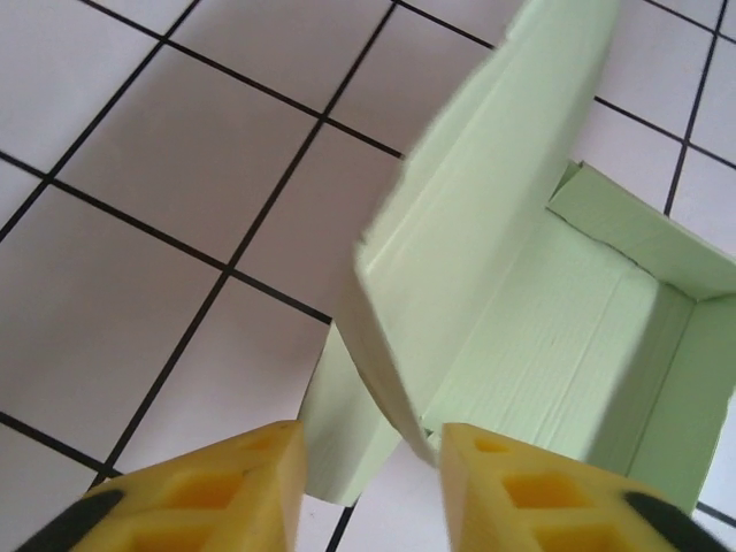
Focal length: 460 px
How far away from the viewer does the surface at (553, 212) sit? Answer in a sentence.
From where the picture was taken, the surface at (553, 212) is about 9.9 in away.
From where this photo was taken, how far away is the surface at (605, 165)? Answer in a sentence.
Along the camera's viewing axis, the surface at (605, 165) is 10.5 in out.
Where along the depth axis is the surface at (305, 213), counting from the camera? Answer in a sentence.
The surface at (305, 213) appears at a camera distance of 9.2 in.
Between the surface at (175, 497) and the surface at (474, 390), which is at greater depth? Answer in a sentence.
Out of the surface at (175, 497) and the surface at (474, 390), the one further from the camera is the surface at (474, 390).
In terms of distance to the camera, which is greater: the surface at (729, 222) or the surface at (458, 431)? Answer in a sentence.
Between the surface at (458, 431) and the surface at (729, 222), the one that lies farther from the camera is the surface at (729, 222).
